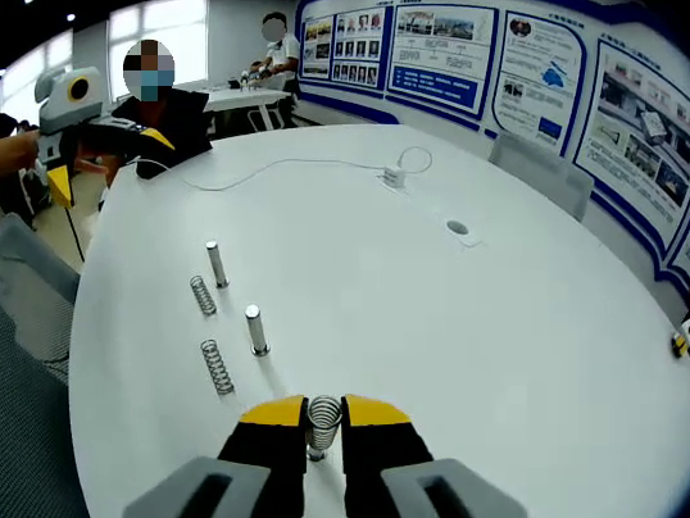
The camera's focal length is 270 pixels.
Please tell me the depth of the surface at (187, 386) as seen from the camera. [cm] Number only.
18.8
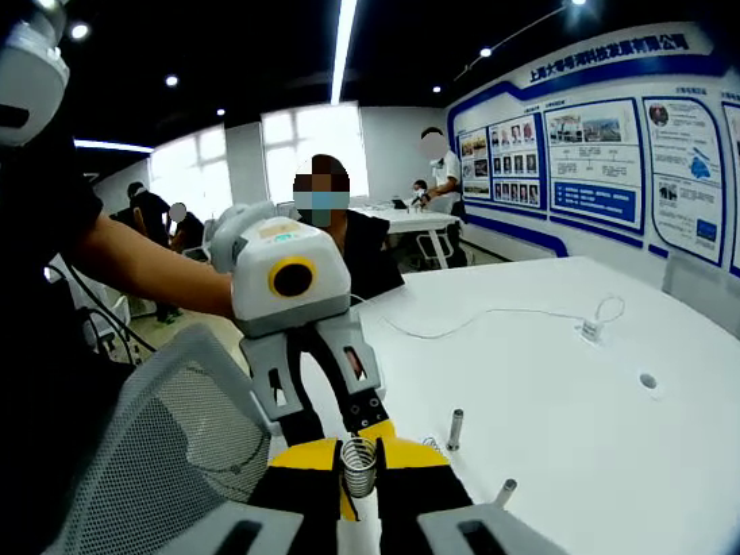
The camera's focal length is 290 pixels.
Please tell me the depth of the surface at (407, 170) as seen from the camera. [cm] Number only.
470.9
